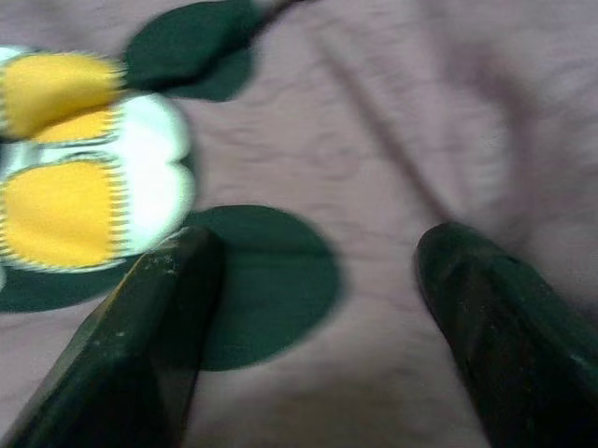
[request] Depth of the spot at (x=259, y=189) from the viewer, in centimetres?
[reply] 11.6 cm or so.
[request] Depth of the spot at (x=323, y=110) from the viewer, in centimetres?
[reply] 12.4 cm or so.
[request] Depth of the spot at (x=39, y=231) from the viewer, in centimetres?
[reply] 10.2 cm or so.
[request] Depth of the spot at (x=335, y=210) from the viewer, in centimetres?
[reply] 10.5 cm or so.
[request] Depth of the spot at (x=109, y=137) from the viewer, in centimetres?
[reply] 11.4 cm or so.
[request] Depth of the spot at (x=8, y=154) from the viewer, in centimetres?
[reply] 11.3 cm or so.
